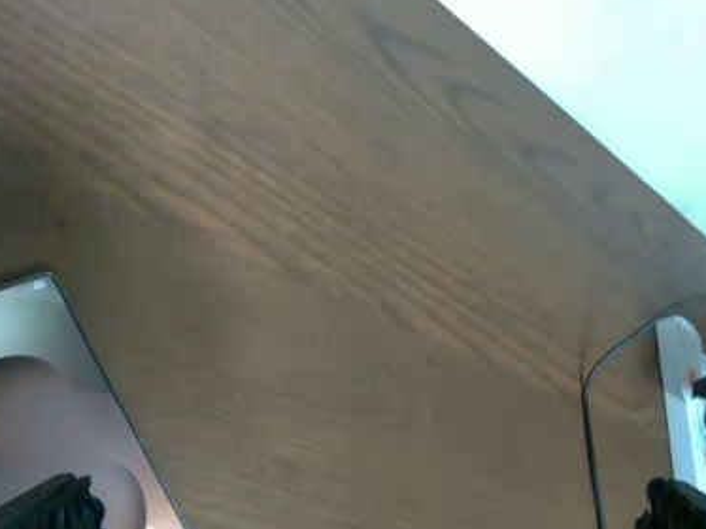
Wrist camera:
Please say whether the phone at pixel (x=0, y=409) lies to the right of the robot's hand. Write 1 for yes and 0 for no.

0

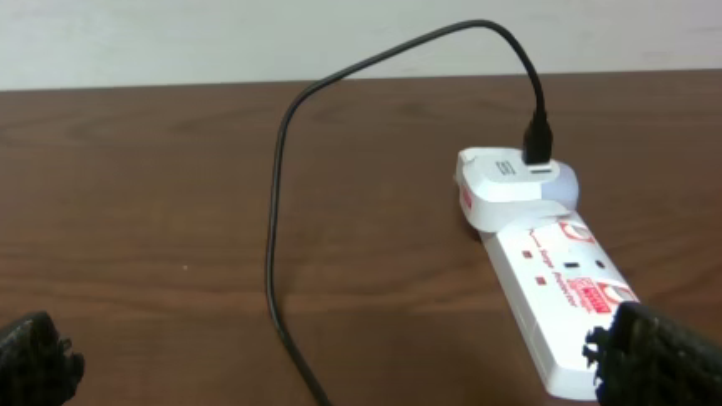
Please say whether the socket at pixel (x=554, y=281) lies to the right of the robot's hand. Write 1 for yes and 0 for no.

1

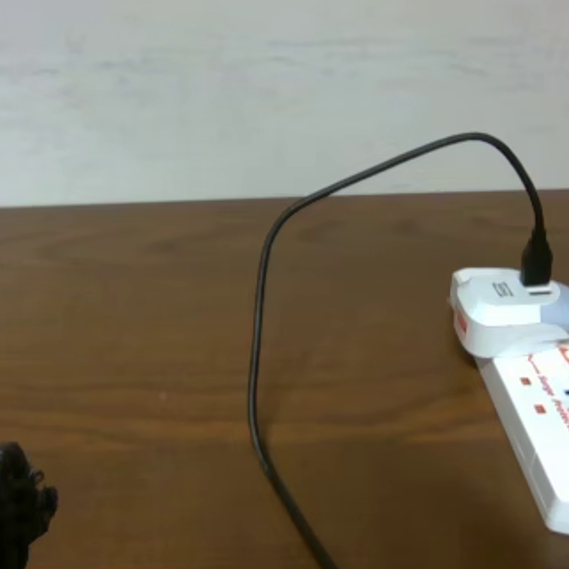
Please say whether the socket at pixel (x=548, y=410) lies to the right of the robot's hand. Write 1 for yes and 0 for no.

1

